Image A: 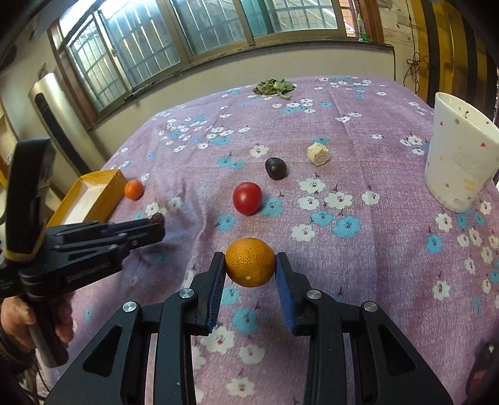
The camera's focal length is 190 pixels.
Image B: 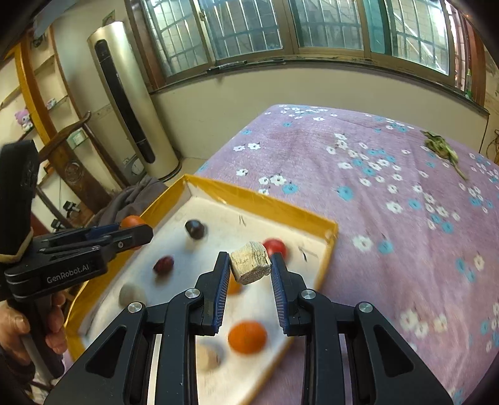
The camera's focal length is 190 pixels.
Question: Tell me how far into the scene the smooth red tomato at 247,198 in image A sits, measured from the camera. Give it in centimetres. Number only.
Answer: 17.9

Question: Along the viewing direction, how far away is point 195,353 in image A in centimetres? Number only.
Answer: 11.5

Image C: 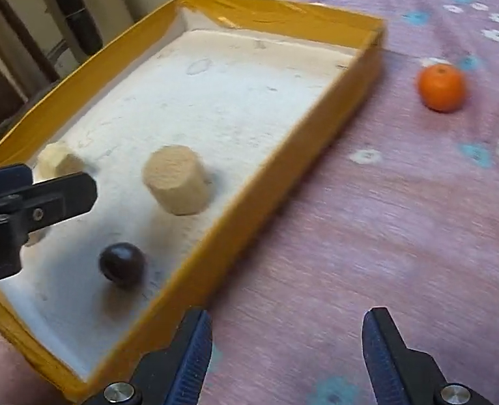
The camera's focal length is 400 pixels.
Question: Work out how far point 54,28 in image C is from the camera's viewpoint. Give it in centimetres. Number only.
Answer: 174.1

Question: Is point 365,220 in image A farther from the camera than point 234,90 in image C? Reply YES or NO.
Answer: NO

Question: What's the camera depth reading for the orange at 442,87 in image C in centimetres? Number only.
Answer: 23.4

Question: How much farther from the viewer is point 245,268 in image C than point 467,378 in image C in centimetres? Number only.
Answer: 7.0

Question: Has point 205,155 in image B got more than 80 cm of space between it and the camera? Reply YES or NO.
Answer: YES

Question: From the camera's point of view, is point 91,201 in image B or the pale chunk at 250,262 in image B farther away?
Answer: point 91,201 in image B

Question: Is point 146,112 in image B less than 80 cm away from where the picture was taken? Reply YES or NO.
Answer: NO

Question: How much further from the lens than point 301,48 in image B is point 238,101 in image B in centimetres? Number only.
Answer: 38.0

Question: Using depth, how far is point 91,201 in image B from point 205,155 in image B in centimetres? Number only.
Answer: 136.6

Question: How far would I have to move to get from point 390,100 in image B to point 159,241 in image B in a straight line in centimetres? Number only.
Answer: 123.6

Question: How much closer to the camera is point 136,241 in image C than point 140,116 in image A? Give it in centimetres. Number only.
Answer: 107.3

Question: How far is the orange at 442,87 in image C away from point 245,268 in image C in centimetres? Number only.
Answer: 17.2

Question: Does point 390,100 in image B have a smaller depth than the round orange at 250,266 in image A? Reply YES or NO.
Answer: NO

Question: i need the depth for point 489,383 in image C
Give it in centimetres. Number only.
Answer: 13.9

